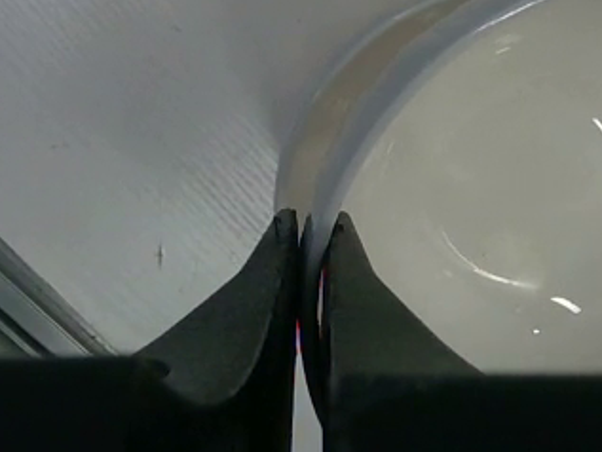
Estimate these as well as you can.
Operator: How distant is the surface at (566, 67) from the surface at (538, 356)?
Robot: Around 7.2 cm
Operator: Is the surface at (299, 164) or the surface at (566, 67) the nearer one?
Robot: The surface at (566, 67)
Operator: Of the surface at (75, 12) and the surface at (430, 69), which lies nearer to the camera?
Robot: The surface at (430, 69)
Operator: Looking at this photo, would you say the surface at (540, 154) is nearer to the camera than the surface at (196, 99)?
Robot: Yes
